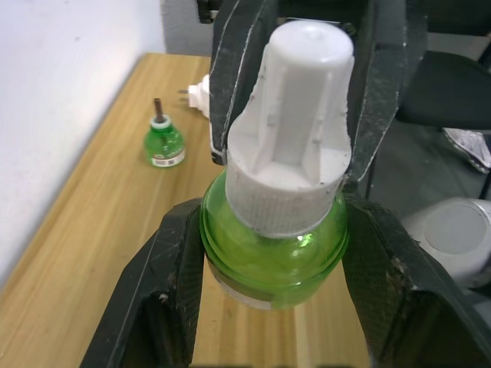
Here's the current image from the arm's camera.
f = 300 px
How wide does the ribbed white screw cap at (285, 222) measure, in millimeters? 23 millimeters
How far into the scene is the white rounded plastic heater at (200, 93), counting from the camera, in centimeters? 40.4 centimeters
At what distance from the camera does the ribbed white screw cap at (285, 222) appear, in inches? 2.6 inches
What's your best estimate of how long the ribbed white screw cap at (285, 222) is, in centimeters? 4.3 centimeters
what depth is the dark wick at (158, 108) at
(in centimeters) 30.8 centimeters
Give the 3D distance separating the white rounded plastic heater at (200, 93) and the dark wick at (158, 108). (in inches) 4.3 inches
